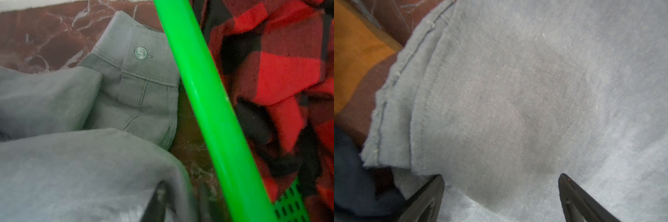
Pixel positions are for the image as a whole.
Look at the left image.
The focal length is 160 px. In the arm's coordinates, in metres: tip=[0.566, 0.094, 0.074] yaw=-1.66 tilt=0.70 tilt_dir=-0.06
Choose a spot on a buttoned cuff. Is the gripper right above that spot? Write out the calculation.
Buttoned cuff: at (137, 68)
Going straight down, the gripper lands at: (179, 171)
Error right in the picture ≈ -0.044 m
Error up in the picture ≈ 0.093 m
Picture right, in the arm's axes = (cos(yaw), sin(yaw)) = (cos(-1.66), sin(-1.66)) = (-0.089, -0.996)
Picture up, in the arm's axes = (-sin(yaw), cos(yaw)) = (0.996, -0.089)
Move = error right × picture right + error up × picture up = -0.044 × (-0.089, -0.996) + 0.093 × (0.996, -0.089) = (0.097, 0.036) m
Goal = tip + move = (0.566, 0.094) + (0.097, 0.036) = (0.663, 0.130) m
Distance to move = √(0.097² + 0.036²) = 0.103 m
Lined up (within 0.02 m)? 0.103 ≥ 0.02, so no
